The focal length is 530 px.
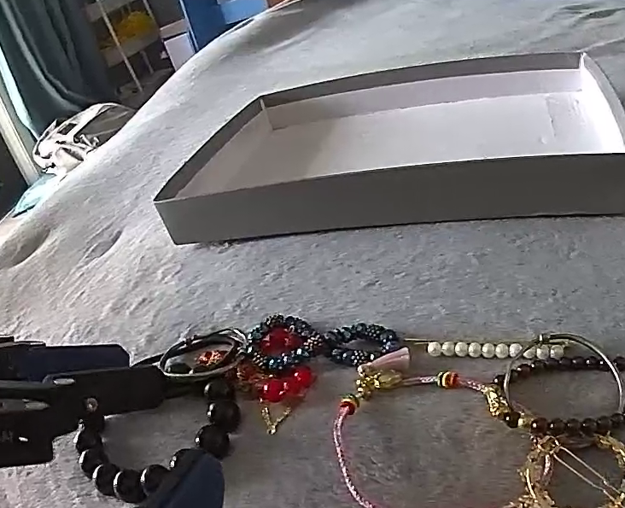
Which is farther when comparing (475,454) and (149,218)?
(149,218)

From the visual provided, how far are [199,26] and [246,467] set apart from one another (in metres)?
2.080

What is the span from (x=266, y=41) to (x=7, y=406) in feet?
2.567

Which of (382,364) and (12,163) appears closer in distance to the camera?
(382,364)

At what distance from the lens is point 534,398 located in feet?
0.585

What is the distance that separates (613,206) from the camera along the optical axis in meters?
0.243

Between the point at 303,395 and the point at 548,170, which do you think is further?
the point at 548,170

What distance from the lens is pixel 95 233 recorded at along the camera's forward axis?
439 mm

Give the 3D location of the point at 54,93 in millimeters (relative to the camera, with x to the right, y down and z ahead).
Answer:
(-1043, -642, 1839)

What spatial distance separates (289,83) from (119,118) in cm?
127.1

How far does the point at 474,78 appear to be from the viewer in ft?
1.338

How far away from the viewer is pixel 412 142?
0.382m

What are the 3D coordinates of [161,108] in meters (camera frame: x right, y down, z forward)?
(-0.211, -0.198, 0.682)

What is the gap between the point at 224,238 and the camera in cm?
34.3

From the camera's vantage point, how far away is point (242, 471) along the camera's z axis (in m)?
0.193

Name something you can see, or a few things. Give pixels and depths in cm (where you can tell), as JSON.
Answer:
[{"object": "gold chain bracelet", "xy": [579, 478]}, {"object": "grey box tray", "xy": [394, 205], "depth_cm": 28.7}, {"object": "pink cord bracelet", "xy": [402, 504]}]

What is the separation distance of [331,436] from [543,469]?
0.081 m

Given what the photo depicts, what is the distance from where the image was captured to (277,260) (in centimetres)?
30.9
